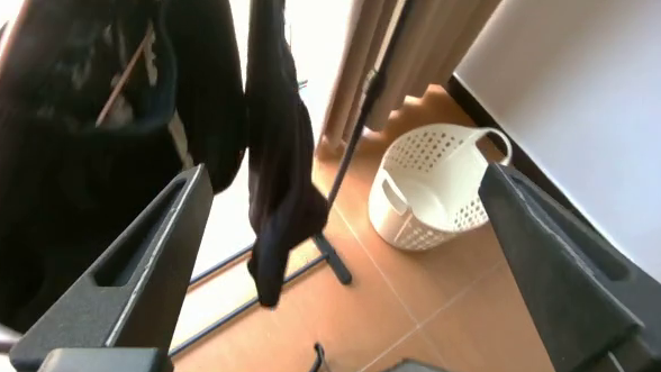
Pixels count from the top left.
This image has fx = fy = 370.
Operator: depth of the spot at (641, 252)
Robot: 1.39 meters or so.
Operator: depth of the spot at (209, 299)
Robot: 1.20 meters or so.
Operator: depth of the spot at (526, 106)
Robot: 1.55 meters or so.
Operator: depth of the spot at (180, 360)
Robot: 1.10 meters or so.
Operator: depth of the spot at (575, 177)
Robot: 1.46 meters or so.
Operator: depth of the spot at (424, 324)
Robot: 1.30 meters or so.
